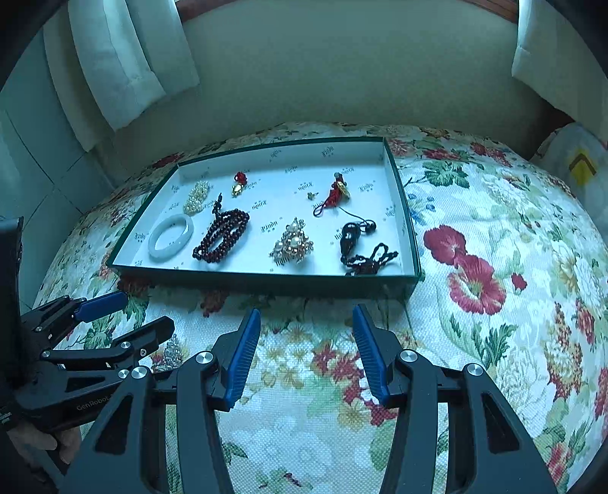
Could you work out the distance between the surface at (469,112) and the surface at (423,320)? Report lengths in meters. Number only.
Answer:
0.556
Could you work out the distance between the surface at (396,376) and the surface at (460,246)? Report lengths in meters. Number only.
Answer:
0.180
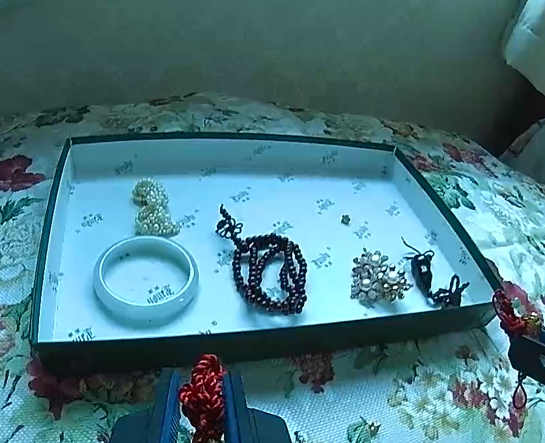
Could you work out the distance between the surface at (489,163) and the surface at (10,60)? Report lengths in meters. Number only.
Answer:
0.746
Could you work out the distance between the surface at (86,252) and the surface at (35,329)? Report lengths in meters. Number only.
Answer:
0.095
